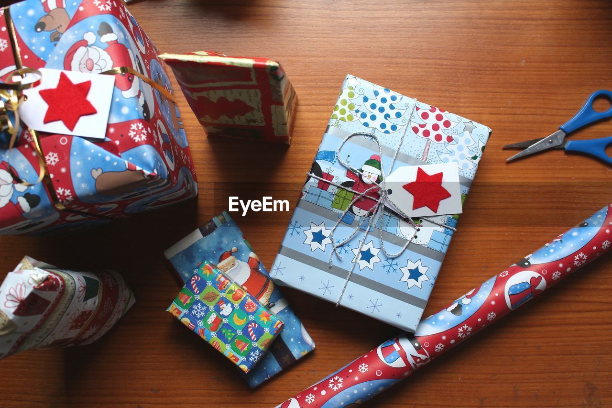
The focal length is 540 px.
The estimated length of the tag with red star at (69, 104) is 0.076 m.
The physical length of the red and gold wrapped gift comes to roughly 0.140 m.
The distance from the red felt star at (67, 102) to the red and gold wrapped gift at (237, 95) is 0.148 m.
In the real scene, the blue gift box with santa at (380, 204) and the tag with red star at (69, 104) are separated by 0.306 m, point to point.
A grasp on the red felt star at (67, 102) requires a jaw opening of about 0.048 m.
